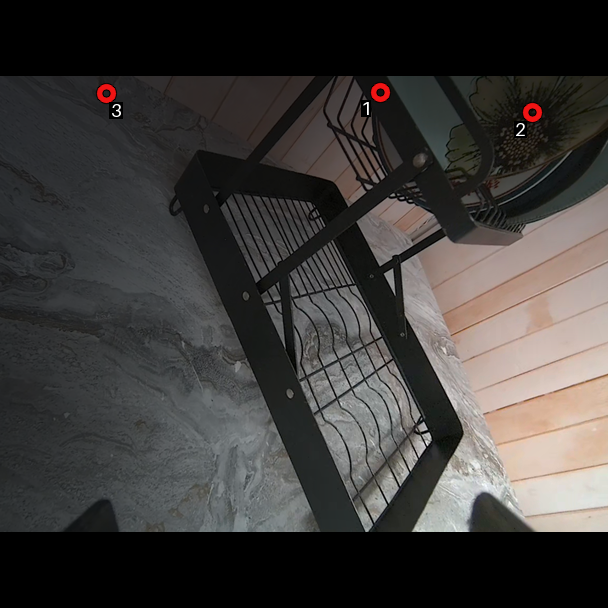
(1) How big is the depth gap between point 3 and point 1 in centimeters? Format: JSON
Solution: {"value_cm": 16.5}
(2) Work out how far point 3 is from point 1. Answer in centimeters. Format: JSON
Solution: {"value_cm": 34.1}
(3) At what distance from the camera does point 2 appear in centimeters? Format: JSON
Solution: {"value_cm": 27.5}
